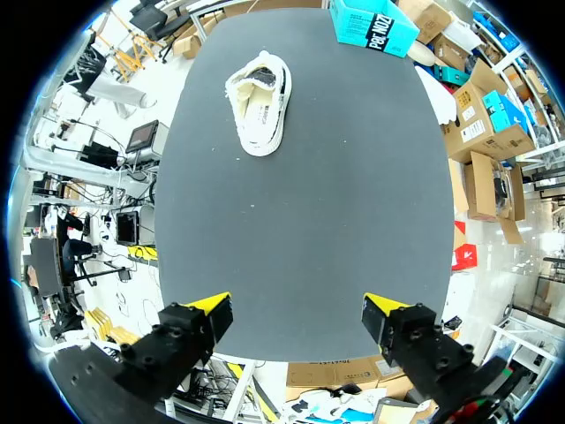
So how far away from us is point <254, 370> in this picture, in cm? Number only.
113.5
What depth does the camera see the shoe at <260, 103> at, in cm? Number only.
30.7
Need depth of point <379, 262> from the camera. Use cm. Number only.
32.5
